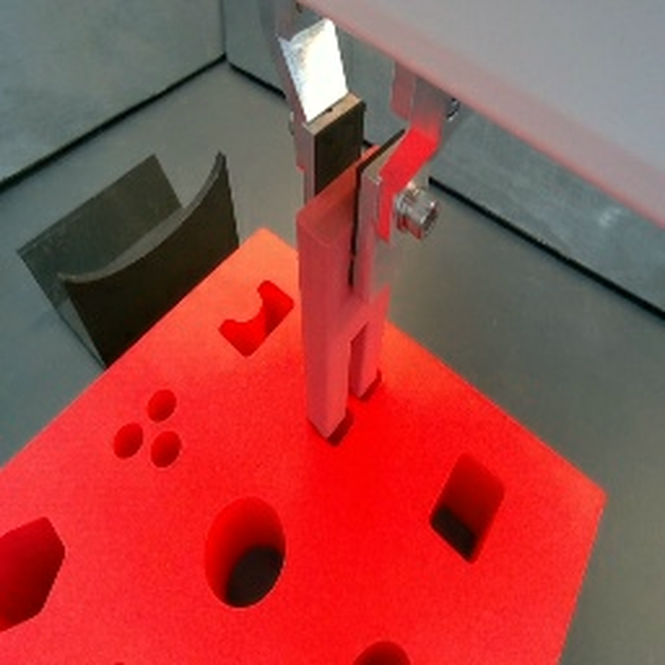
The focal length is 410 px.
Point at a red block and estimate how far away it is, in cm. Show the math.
Pixel: (466, 523)
Edge pixels: (27, 448), (546, 448)
Span in pixels = 546 - 27 = 519 px
True span ~ 25.5 cm
Distance from the camera = focal length * true span / span in pixels = 410 * 25.5 / 519 = 20.1 cm
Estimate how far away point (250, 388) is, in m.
0.215
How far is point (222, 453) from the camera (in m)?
0.197
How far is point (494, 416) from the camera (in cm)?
20.5
